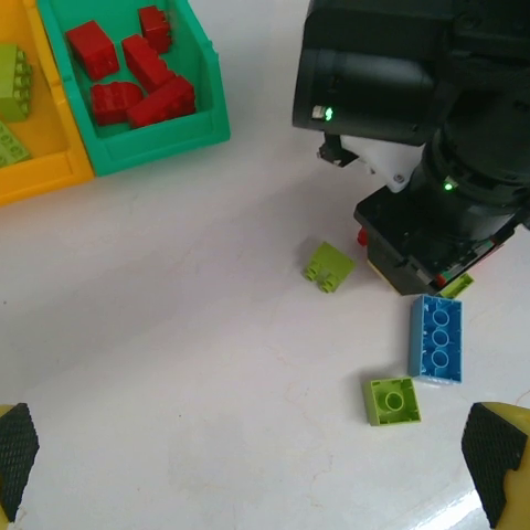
If the image is rotated 180 degrees, which side of the blue lego at column 435, row 317 does the lime brick at column 11, row 83 end up on: right or left?
Answer:
Right.
An arrow drawn on the photo from the lime brick at column 11, row 83 to the blue lego at column 435, row 317 points which way horizontally, right or left?
Answer:
Right.
Which side of the green container at column 117, row 148 would you tap to send it away from the middle of the picture, left or right?
Answer:
Right.
